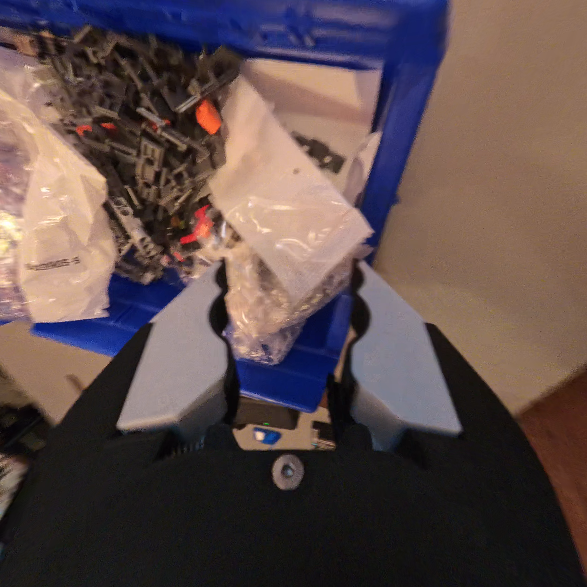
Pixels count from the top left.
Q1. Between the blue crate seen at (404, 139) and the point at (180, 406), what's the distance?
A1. 14.4 cm

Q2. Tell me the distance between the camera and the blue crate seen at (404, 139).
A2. 12.6 cm

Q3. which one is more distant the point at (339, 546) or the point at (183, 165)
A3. the point at (183, 165)

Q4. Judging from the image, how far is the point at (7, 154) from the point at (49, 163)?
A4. 2.0 cm

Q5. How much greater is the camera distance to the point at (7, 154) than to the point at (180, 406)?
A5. 6.7 cm

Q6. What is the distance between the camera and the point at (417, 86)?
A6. 11.4 cm

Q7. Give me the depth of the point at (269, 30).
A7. 10.2 cm

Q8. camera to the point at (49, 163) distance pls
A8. 13.5 cm

